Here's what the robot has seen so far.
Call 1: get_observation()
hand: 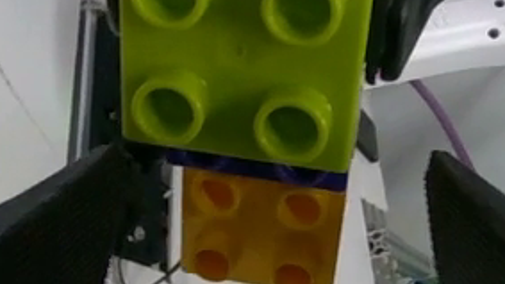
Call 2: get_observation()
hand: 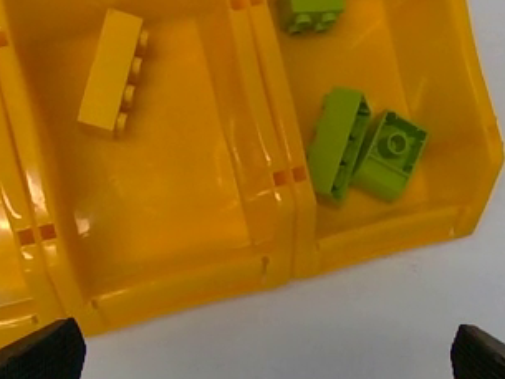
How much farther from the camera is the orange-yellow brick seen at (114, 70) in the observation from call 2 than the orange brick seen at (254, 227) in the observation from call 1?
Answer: 222 mm.
